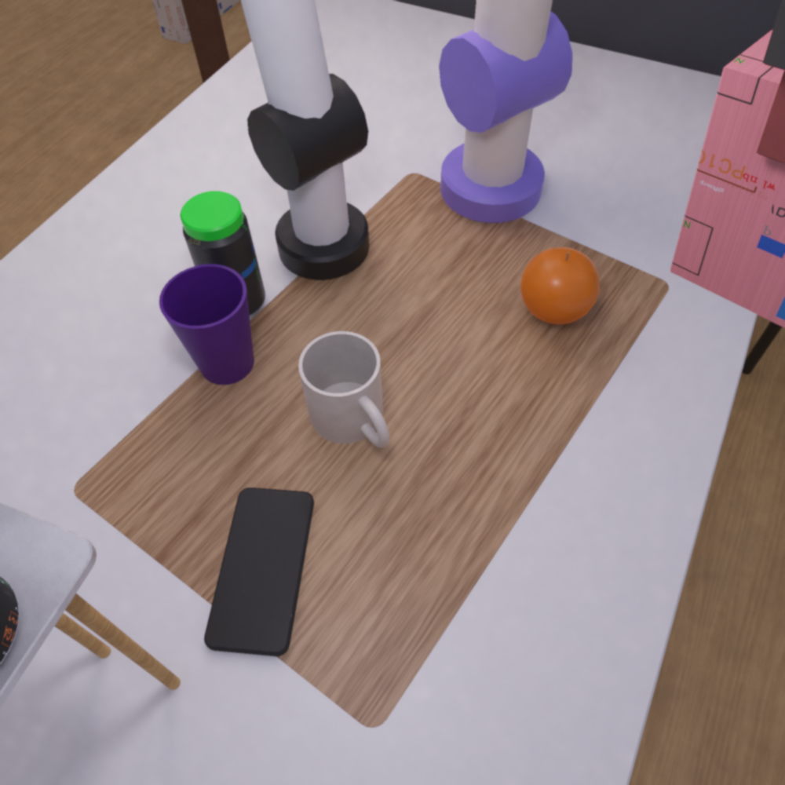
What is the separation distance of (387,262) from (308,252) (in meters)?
0.09

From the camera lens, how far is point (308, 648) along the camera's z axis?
1.796 feet

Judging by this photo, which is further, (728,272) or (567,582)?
(567,582)

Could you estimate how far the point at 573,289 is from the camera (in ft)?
2.22

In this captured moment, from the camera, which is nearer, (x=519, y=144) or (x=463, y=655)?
(x=463, y=655)

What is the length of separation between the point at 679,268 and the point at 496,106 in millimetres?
374

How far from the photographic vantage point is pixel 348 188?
0.87m

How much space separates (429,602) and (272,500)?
6.46 inches

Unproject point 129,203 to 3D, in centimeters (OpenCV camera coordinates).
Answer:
(-32.8, -23.5, 85.8)

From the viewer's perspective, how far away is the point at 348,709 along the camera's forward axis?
20.52 inches

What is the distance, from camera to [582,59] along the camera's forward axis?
3.355 feet

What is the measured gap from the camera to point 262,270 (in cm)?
78.7

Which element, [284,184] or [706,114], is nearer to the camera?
[284,184]

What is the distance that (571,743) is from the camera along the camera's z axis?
0.51m

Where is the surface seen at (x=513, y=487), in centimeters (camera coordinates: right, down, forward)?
(11.0, 8.6, 62.4)

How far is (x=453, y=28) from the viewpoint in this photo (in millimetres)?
1079

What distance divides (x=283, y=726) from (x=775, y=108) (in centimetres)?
49.7
